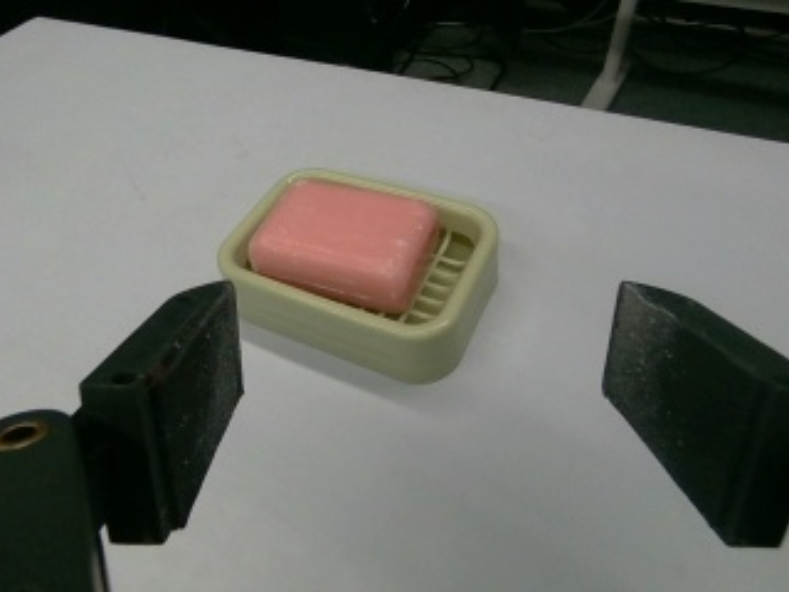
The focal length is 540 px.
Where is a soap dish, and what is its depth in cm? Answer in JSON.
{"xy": [410, 344], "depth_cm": 21.8}
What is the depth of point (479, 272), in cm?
23.5
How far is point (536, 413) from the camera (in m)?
0.223
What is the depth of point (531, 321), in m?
0.252
